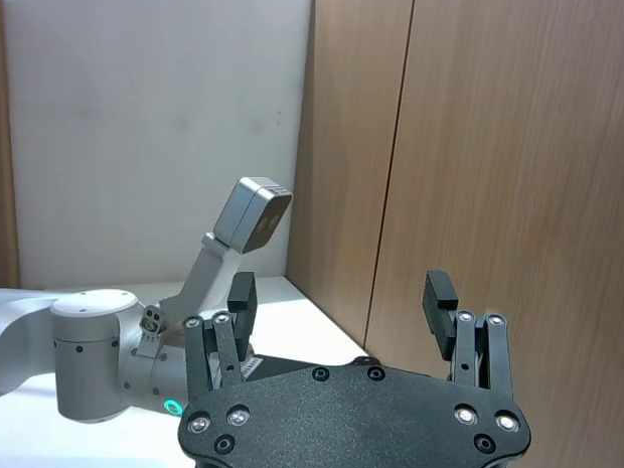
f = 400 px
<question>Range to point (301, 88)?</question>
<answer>33.6 inches</answer>
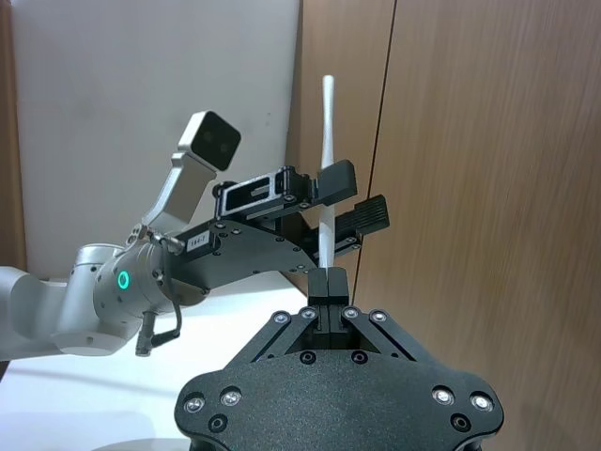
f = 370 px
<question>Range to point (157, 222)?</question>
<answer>12.5 inches</answer>
